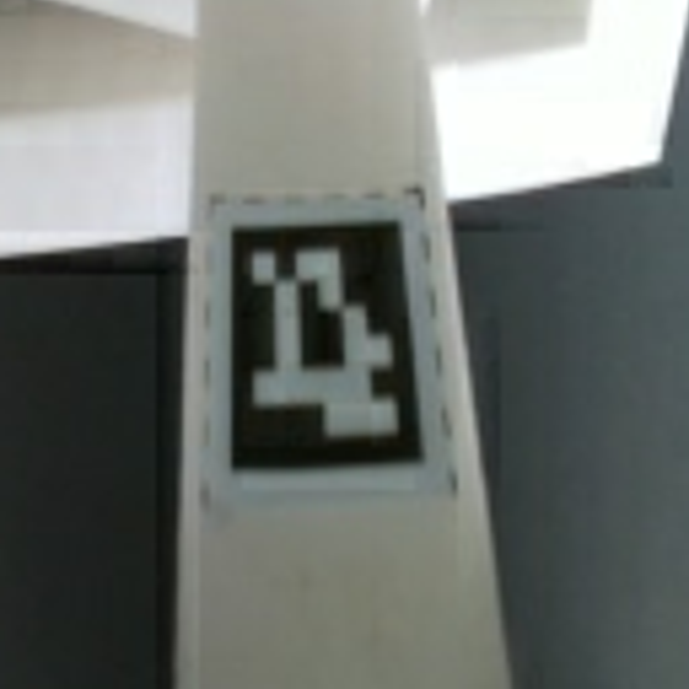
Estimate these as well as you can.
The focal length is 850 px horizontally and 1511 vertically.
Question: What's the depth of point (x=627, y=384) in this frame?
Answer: 259 millimeters

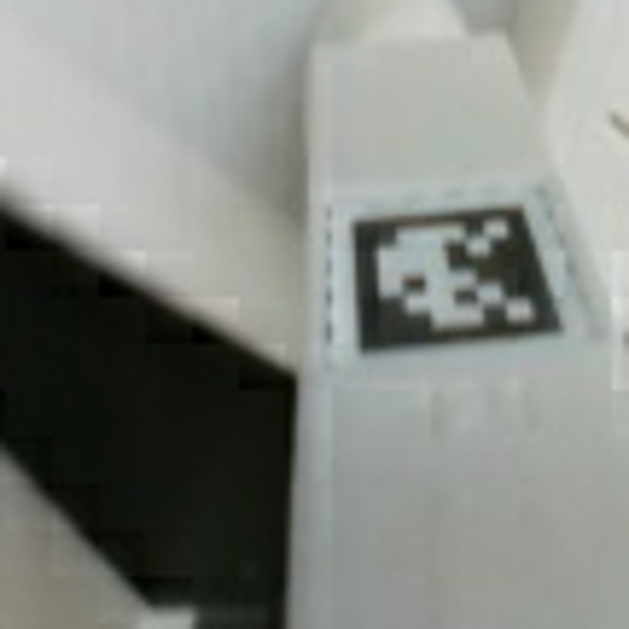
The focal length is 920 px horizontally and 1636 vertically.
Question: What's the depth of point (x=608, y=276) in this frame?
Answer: 167 millimeters

